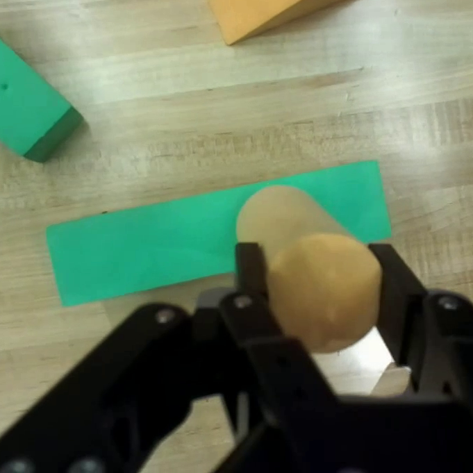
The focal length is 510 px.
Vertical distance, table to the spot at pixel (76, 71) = 0.0 cm.
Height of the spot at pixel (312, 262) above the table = 15.4 cm.
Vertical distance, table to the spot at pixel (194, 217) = 7.8 cm.
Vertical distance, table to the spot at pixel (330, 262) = 15.5 cm.
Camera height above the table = 30.1 cm.
